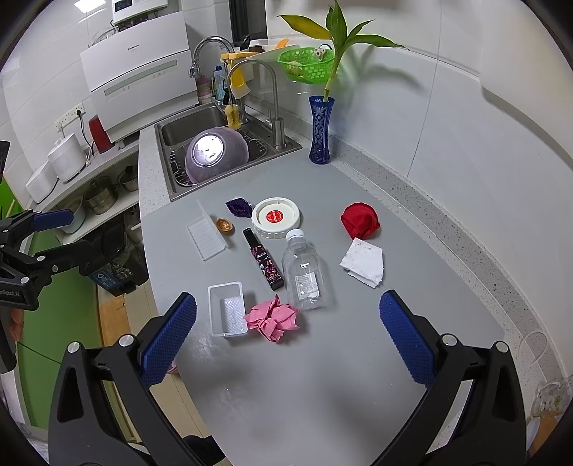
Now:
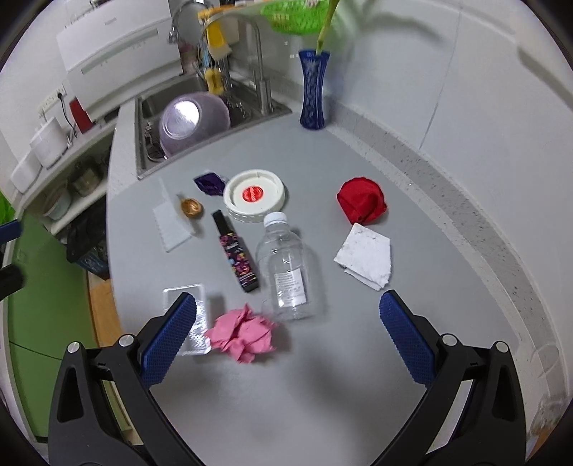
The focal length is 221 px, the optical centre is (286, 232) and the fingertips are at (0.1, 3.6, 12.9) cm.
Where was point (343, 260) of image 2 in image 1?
[346, 265]
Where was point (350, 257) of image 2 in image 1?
[352, 263]
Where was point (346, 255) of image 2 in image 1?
[349, 261]
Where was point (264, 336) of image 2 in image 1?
[291, 316]
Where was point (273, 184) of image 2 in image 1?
[290, 209]
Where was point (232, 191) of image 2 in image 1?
[258, 213]
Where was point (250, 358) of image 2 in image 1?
[279, 334]
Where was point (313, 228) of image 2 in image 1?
[322, 242]
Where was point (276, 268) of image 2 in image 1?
[296, 272]
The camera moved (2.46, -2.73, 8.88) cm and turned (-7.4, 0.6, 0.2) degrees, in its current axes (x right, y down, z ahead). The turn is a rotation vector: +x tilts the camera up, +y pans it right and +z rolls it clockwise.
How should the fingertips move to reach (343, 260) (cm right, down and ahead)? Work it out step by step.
In image 1: (346, 265)
Lens distortion: small
Corrected for the turn = (346, 265) rotated by (7.4, -0.6, -0.2) degrees = (343, 236)
Disparity in y = 236 − 260 = -24 px
Pixels from centre = 236 − 232 = 4 px
Depth = (focal length × move down − pixels from centre × move ahead) / disparity = (221 × (-2.73) − 4 × 8.88) / (-24) = (-603.33 − 35.52) / (-24) = -638.85 / (-24) = 26.6 cm
Right of the camera ≈ 7.0 cm
Down from the camera ≈ 3.5 cm
Offset = (right, down, depth) − fingertips = (7.0, 3.5, 26.6) − (0.1, 3.6, 12.9) = (6.9, -0.1, 13.7) cm
Between the fingers? no
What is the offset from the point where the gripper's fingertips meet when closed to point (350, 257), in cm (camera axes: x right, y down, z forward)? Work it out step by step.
In image 1: (352, 263)
Lens distortion: small
Corrected for the turn = (352, 263) rotated by (7.4, -0.6, -0.2) degrees = (349, 234)
Disparity in y = 234 − 257 = -23 px
Pixels from centre = 234 − 232 = 2 px
Depth = (focal length × move down − pixels from centre × move ahead) / disparity = (221 × (-2.73) − 2 × 8.88) / (-23) = (-603.33 − 17.76) / (-23) = -621.09 / (-23) = 27.0 cm
Right of the camera ≈ 8.1 cm
Down from the camera ≈ 3.2 cm
Offset = (right, down, depth) − fingertips = (8.1, 3.2, 27.0) − (0.1, 3.6, 12.9) = (8.0, -0.4, 14.1) cm
Between the fingers? no
